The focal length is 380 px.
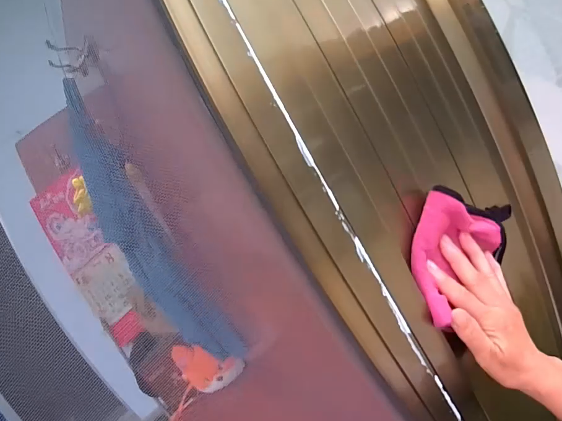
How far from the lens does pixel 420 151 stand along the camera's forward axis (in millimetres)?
338

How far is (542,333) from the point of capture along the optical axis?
0.41m

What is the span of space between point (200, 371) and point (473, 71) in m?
1.19

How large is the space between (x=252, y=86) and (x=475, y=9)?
29.6cm

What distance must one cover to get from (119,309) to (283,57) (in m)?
1.34

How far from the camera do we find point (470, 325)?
0.919 feet

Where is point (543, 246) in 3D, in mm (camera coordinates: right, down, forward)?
(323, 40, 391)

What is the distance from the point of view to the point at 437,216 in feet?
1.00

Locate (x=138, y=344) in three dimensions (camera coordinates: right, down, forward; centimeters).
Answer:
(-57.4, 48.1, 133.0)

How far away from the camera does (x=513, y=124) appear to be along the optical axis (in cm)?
36.5

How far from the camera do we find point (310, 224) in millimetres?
261

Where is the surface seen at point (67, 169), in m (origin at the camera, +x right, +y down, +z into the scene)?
(-0.801, -0.168, 1.246)

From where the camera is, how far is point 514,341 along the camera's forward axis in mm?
272

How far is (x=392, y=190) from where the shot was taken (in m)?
0.32

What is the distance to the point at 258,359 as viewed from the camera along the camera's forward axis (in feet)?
3.92

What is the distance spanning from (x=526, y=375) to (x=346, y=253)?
198mm

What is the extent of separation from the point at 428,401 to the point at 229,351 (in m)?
0.68

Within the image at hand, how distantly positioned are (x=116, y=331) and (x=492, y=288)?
1417mm
